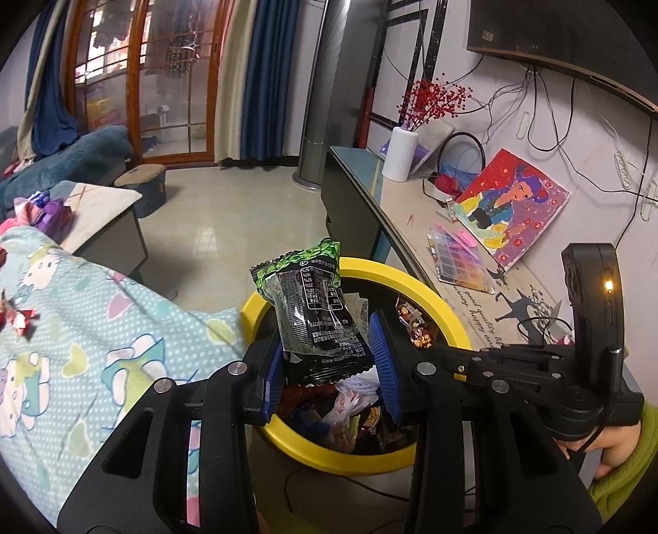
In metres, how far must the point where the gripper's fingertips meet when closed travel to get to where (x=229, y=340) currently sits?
0.101

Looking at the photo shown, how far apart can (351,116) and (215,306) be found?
1.419 m

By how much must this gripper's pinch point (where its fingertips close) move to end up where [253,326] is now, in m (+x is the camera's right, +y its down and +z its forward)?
(-0.077, 0.032, 0.119)

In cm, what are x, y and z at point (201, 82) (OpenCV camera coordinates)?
(-104.0, -147.0, 149.1)

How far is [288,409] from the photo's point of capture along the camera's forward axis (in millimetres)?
354

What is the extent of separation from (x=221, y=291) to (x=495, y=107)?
1.216 metres

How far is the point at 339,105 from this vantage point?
1.392m

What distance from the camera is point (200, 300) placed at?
2.854 ft

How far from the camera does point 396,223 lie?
0.630 m

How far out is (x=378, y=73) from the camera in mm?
1374

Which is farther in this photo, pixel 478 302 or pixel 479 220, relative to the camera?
pixel 479 220

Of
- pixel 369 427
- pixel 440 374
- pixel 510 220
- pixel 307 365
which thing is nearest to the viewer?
pixel 440 374

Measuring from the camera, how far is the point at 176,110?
5.215 feet

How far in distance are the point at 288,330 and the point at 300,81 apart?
6.563 ft

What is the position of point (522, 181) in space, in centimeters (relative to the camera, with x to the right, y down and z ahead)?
(55.9, -23.2, 54.6)

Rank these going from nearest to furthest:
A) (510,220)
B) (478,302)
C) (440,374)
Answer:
(440,374)
(478,302)
(510,220)

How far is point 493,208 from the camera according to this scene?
61.5 centimetres

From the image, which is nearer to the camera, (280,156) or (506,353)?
(506,353)

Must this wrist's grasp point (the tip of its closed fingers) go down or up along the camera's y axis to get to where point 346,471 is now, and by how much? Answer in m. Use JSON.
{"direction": "down", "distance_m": 0.130}

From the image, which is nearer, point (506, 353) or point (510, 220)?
point (506, 353)

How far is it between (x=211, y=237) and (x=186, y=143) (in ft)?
4.342

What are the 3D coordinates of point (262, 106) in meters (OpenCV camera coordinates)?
(-0.458, -1.081, 1.473)

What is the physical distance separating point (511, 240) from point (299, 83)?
5.802 ft

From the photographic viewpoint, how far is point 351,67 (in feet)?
4.063

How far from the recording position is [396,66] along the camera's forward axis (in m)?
1.156

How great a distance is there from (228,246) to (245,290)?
29.7cm

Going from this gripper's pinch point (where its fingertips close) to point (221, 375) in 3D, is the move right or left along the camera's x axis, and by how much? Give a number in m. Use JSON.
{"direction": "left", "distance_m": 0.034}
